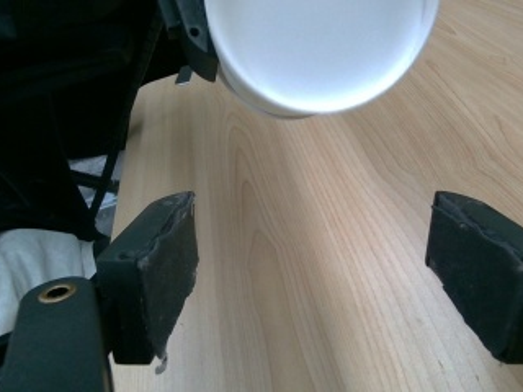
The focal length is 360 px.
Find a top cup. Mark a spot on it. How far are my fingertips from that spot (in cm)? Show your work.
Where the fingertips would meet: at (311, 216), depth ≈ 11.2 cm
Top cup: at (314, 54), depth ≈ 8.8 cm
Ahead = object depth − fingertip depth = 8.8 − 11.2 = -2.4 cm
Right of the fingertips ≈ -0.1 cm
Down from the fingertips ≈ -4.1 cm
Straight-line distance = √(ahead² + right² + down²) = √((-2.4)² + (-0.1)² + (-4.1)²) = 4.8 cm
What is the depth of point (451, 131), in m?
0.307
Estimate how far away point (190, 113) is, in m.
0.425
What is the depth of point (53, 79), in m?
0.331
